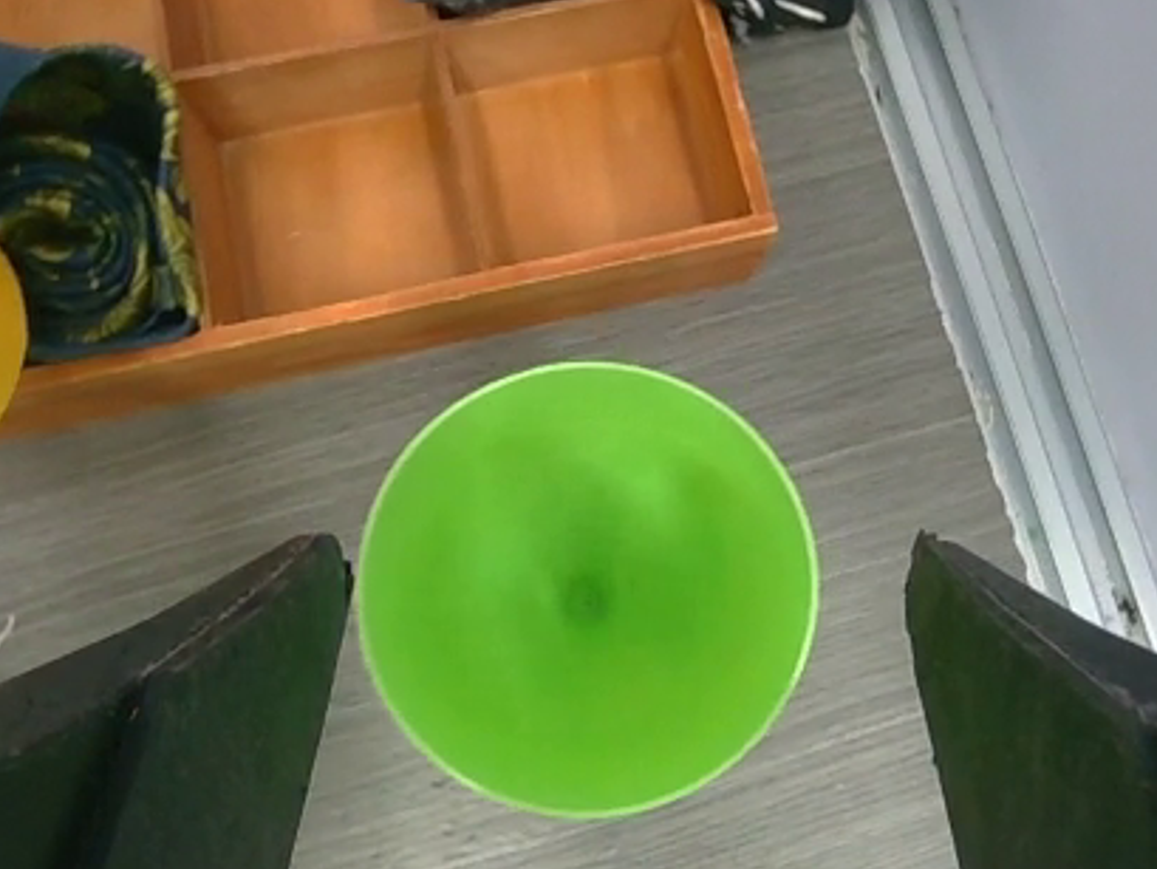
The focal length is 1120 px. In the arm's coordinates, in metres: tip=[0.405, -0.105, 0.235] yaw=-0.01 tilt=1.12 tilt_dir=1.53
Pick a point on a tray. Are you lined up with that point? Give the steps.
Tray: pixel (411, 182)
Spot straight below the gripper: (595, 634)
Error right in the image: about -0.063 m
Error up in the image: about 0.155 m
Image right, in the arm's axes = (cos(yaw), sin(yaw)) = (cos(-0.01), sin(-0.01)) = (1.000, -0.010)
Image up, in the arm's axes = (-sin(yaw), cos(yaw)) = (0.010, 1.000)
Move = error right * image right + error up * image up = -0.063 * (1.000, -0.010) + 0.155 * (0.010, 1.000) = (-0.061, 0.156) m
Goal = tip + move = (0.405, -0.105) + (-0.061, 0.156) = (0.344, 0.051) m
Distance to move = sqrt((-0.061)^2 + 0.156^2) = 0.168 m
Lined up (within 0.02 m)? 0.168 >= 0.02, so no
